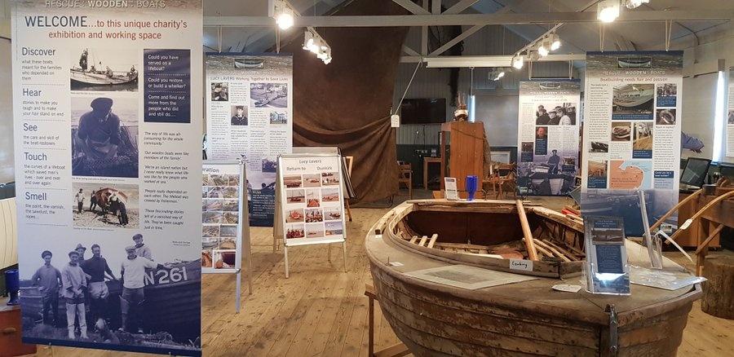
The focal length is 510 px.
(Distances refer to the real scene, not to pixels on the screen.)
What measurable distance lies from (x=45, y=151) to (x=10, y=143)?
153 inches

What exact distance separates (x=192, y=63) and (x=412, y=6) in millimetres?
6001

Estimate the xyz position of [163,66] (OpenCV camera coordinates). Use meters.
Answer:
(-0.89, -0.49, 2.23)

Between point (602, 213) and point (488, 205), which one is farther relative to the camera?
point (488, 205)

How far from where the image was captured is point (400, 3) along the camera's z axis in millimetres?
7922

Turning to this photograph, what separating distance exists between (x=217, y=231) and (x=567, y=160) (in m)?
7.17

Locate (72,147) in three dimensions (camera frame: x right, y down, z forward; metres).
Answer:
(-1.32, -0.14, 2.31)

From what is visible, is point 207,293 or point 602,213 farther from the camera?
point 207,293

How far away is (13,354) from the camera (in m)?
2.98

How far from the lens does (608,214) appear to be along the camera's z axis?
2250mm

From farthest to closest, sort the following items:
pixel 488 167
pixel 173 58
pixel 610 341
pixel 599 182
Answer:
pixel 488 167 → pixel 599 182 → pixel 173 58 → pixel 610 341

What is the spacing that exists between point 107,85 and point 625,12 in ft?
21.0

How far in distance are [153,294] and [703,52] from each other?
8722mm

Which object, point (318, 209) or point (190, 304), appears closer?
point (190, 304)

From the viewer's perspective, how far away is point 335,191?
16.8 ft

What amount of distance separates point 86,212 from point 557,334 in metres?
2.04

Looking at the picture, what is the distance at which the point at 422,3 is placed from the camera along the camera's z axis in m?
11.5

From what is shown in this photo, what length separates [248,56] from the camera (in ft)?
20.5

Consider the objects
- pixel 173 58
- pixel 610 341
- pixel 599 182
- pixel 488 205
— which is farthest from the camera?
pixel 599 182

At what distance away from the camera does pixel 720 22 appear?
738cm

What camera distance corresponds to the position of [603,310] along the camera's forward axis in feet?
5.39

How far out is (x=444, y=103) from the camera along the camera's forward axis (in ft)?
45.3

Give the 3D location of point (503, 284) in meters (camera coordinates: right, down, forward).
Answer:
(0.51, 0.39, 1.90)
